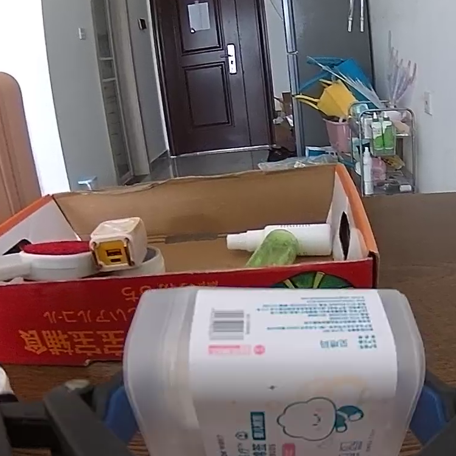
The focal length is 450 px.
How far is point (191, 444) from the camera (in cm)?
10.9
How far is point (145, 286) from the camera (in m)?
0.25
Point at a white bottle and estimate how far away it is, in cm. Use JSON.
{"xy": [313, 237], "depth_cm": 39.7}
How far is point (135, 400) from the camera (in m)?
0.10
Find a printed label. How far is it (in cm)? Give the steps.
Pixel: (293, 374)
Edges: (190, 382), (396, 382)
Size in pixels = 396 - 190 = 206 px
Actual size ≈ 5.0 cm
Depth = focal length * actual size / size in pixels = 450 * 5.0 / 206 = 10.9 cm
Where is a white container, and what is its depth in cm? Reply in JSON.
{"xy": [182, 429], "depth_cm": 10.7}
